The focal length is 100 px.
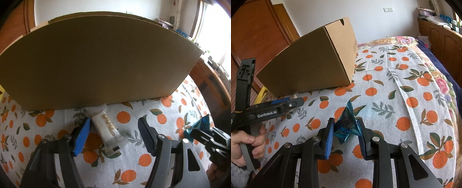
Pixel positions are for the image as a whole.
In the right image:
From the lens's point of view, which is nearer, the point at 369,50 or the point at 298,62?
the point at 298,62

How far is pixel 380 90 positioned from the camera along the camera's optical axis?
0.158 metres

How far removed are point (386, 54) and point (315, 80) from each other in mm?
200

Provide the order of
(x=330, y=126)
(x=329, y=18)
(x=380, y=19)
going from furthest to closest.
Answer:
1. (x=329, y=18)
2. (x=380, y=19)
3. (x=330, y=126)

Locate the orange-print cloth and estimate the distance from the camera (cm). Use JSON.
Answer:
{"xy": [402, 89], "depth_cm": 14.2}

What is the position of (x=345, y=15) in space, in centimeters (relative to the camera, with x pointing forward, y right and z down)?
(135.1, -1.4, -148.6)

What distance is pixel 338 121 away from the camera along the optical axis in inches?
4.17

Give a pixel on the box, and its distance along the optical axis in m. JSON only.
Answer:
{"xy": [317, 60], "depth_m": 0.154}

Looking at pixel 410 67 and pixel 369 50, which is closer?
pixel 410 67

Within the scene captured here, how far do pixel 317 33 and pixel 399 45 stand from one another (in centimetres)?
26.3

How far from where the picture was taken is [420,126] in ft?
0.302

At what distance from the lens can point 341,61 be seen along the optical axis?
0.154 metres

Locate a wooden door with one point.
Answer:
[254, 33]

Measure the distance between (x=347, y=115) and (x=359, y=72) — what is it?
0.449ft

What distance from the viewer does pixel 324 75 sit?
0.180 metres

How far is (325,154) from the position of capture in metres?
0.062

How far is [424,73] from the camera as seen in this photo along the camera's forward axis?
14.3 cm

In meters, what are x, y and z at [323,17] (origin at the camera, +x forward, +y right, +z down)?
(1.401, -0.454, -1.535)

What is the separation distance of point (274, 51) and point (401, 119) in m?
1.188

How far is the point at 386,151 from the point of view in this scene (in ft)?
0.192

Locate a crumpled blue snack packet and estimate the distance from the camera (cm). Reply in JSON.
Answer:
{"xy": [347, 123], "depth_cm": 9.8}
